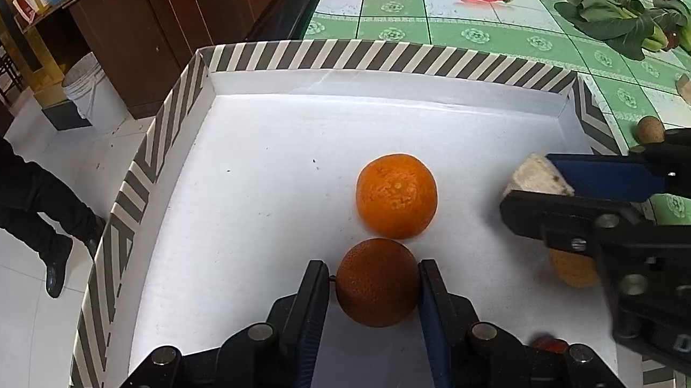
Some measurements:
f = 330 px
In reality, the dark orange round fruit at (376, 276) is 3cm wide.
